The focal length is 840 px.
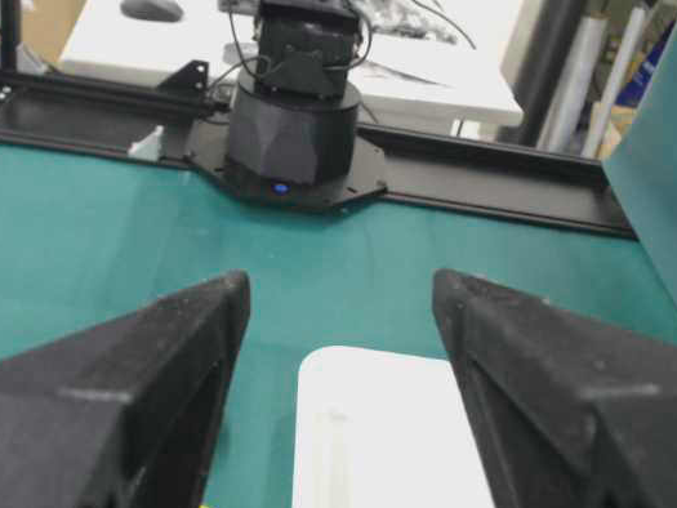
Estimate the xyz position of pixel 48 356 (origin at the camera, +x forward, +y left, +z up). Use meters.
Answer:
(0.100, 0.035, -0.012)

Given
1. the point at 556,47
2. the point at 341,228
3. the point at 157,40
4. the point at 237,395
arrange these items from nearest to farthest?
the point at 237,395, the point at 341,228, the point at 157,40, the point at 556,47

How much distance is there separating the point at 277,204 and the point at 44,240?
8.83 inches

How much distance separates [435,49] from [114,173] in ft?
4.452

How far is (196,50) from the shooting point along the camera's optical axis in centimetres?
154.1

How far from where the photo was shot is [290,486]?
1.651 ft

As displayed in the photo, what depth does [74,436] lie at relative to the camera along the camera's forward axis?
80 mm

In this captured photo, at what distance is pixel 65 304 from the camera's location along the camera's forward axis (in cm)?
61.7

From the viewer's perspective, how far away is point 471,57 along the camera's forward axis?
202.6 centimetres

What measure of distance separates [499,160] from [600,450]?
0.981m

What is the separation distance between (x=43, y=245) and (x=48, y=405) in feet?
2.069

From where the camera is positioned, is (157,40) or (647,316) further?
(157,40)

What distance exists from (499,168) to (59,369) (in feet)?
3.164

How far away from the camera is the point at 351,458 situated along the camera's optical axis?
0.531m

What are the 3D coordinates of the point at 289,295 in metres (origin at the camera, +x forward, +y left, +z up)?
(0.684, 0.040, -0.034)

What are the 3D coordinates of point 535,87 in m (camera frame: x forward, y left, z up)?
(2.955, -0.690, 0.584)

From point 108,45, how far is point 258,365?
1.066 meters

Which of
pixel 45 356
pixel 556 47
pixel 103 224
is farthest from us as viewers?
pixel 556 47

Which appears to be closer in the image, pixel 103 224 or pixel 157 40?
pixel 103 224

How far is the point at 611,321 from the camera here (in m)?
0.757

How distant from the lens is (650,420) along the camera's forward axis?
81 mm

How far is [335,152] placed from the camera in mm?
851
